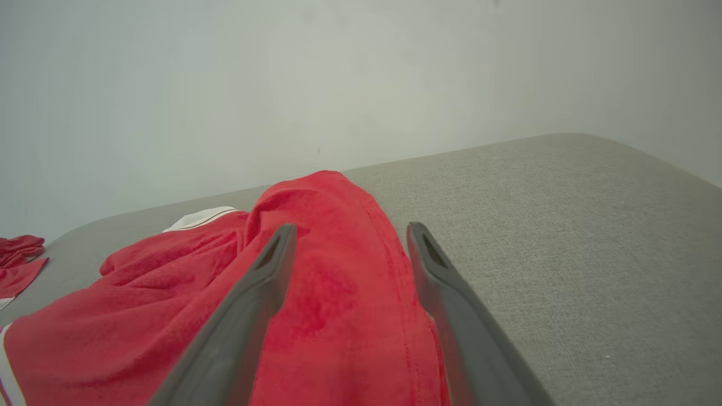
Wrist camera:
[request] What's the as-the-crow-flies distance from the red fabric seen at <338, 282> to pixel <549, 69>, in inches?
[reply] roughly 22.6 inches
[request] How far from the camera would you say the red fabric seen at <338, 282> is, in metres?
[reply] roughly 0.229 metres
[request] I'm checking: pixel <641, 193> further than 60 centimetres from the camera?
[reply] no
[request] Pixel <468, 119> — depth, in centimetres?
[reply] roughly 56.2 centimetres
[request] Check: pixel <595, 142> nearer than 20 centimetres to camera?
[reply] no
